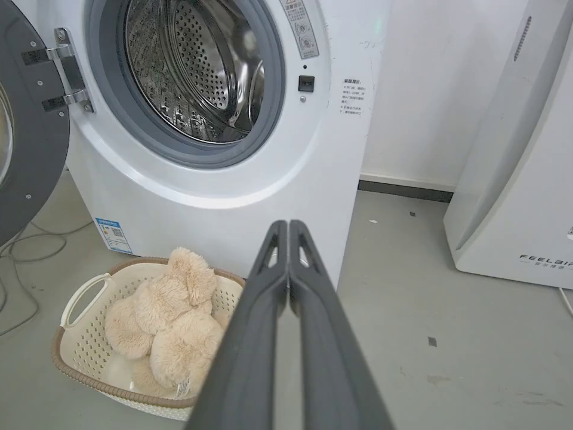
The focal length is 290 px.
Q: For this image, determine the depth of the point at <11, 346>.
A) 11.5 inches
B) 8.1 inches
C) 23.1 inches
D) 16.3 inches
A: C
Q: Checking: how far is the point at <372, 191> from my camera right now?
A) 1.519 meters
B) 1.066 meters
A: B
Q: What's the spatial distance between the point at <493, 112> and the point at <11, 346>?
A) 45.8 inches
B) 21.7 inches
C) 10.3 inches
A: A
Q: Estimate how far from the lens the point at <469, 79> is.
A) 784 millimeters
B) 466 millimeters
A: A
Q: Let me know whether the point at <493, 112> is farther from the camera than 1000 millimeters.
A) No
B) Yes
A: A
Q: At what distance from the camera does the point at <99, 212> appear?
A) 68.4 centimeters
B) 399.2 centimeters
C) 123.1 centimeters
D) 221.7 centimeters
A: A
